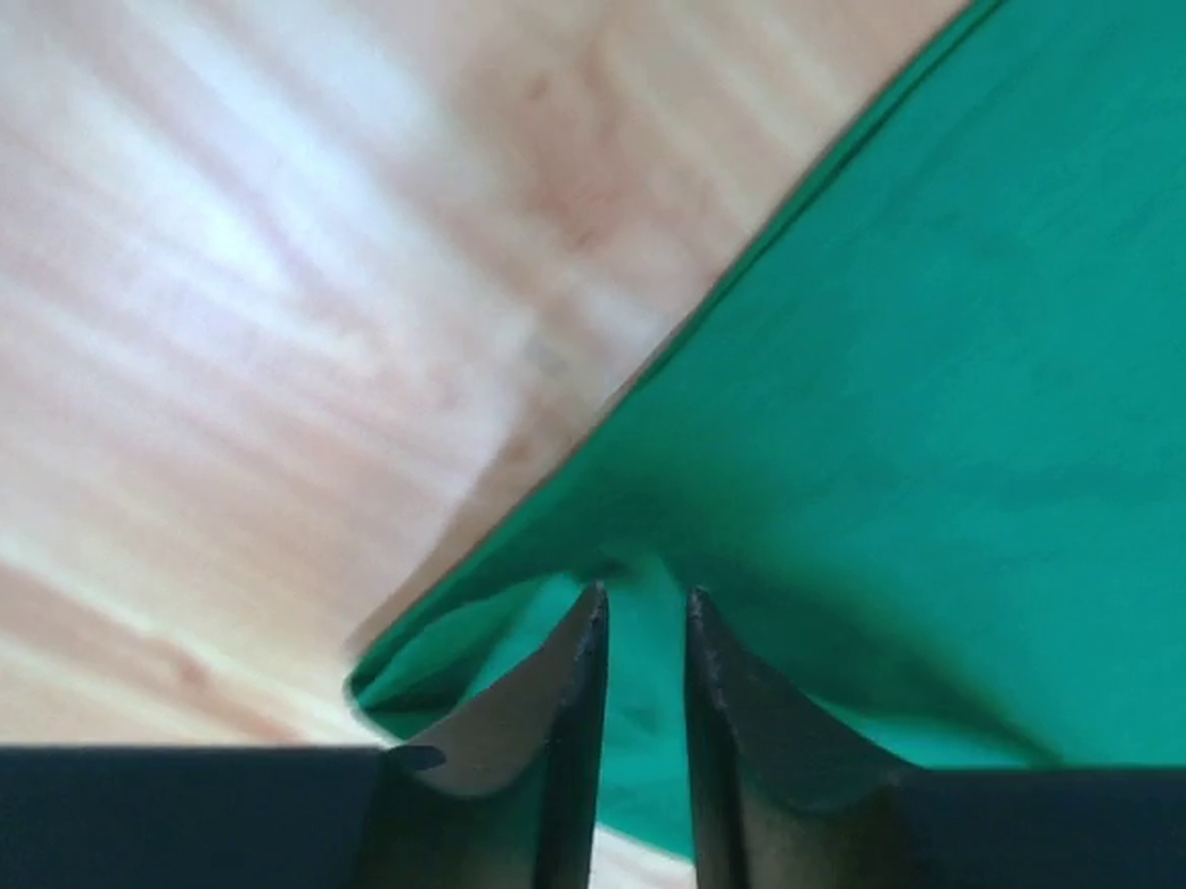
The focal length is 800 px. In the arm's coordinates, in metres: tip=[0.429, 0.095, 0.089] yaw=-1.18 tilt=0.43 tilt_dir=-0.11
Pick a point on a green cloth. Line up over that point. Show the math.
Green cloth: at (961, 449)
Where the gripper would land: (586, 443)
Gap right in the image ≈ 0.114 m
Gap up in the image ≈ -0.011 m
Image right, in the arm's axes = (cos(yaw), sin(yaw)) = (cos(-1.18), sin(-1.18)) = (0.381, -0.925)
Image up, in the arm's axes = (-sin(yaw), cos(yaw)) = (0.925, 0.381)
Move = gap right × image right + gap up × image up = 0.114 × (0.381, -0.925) + (-0.011) × (0.925, 0.381) = (0.033, -0.110) m
Target = tip + move = (0.429, 0.095) + (0.033, -0.110) = (0.462, -0.015) m
Distance to move = √(0.033² + (-0.110)²) = 0.115 m
Lined up already (within 0.02 m)? 0.115 ≥ 0.02, so no
